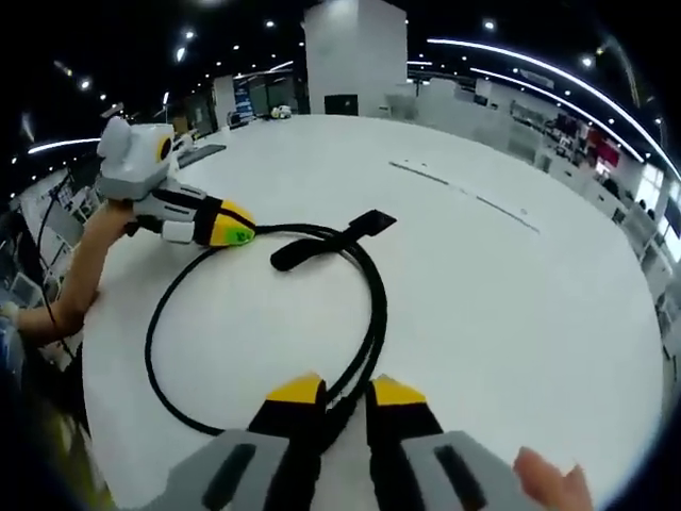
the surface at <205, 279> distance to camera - 185 mm.
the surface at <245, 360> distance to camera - 131 mm.
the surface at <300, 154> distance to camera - 442 mm.
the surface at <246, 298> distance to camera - 169 mm.
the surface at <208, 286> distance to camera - 178 mm.
